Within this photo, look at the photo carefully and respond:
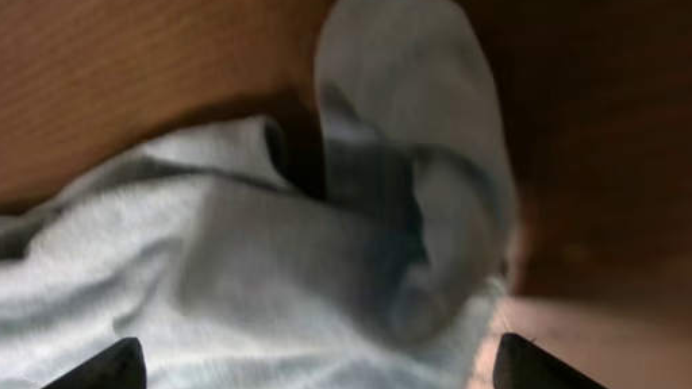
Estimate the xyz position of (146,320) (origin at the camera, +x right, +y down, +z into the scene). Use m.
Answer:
(-0.065, 0.041, 0.136)

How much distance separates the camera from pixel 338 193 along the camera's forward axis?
108 millimetres

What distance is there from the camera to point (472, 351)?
105 mm

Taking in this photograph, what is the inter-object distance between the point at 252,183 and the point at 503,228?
63 millimetres

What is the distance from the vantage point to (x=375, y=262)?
104 mm

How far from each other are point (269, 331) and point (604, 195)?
0.277 ft

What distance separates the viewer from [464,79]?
0.09 metres

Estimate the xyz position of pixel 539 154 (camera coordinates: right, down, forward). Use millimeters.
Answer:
(42, -9, 98)

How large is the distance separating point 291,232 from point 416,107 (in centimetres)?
4.3

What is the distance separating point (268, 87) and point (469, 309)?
2.87 inches

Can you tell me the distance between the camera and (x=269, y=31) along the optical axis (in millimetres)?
109

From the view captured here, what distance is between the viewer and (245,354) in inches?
4.86

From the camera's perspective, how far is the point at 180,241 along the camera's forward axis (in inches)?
5.02

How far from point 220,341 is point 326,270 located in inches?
1.64

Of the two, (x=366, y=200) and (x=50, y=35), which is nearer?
(x=366, y=200)

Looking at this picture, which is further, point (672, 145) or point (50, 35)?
point (50, 35)

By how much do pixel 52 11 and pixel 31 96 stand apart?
0.103 feet

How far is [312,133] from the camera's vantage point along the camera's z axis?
0.11 metres

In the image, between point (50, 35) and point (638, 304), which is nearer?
point (638, 304)

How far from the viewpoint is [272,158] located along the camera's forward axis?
114 millimetres

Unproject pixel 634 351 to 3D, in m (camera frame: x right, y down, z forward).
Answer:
(0.067, 0.037, 0.104)
